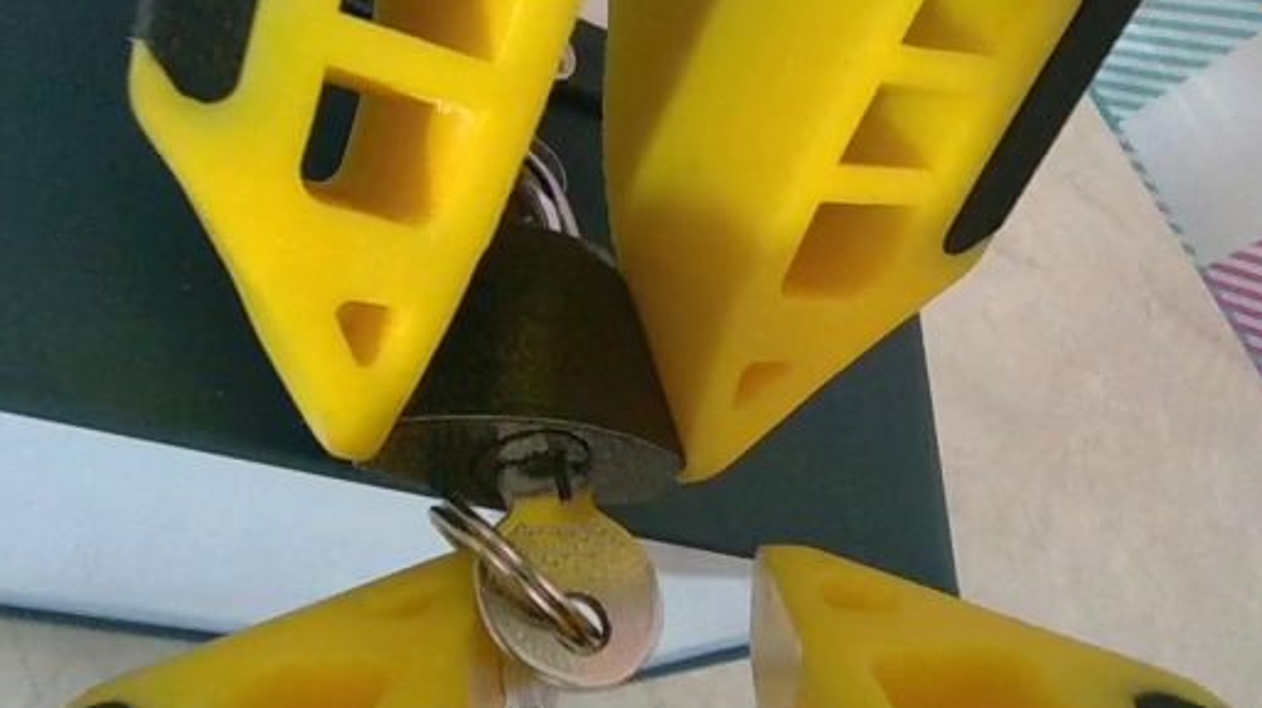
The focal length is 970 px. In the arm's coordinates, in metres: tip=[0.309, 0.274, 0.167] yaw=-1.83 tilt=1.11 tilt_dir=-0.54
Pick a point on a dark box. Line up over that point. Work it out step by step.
Dark box: pixel (11, 138)
Going straight down, the gripper lands at: (631, 601)
Offset right in the picture ~ -0.067 m
Offset up in the picture ~ 0.051 m
Picture right, in the arm's axes = (cos(yaw), sin(yaw)) = (cos(-1.83), sin(-1.83)) = (-0.256, -0.967)
Picture up, in the arm's axes = (-sin(yaw), cos(yaw)) = (0.967, -0.256)
Move = offset right * picture right + offset up * picture up = -0.067 * (-0.256, -0.967) + 0.051 * (0.967, -0.256) = (0.066, 0.052) m
New position = tip + move = (0.309, 0.274) + (0.066, 0.052) = (0.375, 0.326) m
Distance to move = sqrt(0.066**2 + 0.052**2) = 0.084 m
Lined up already (within 0.02 m)? 0.084 >= 0.02, so no
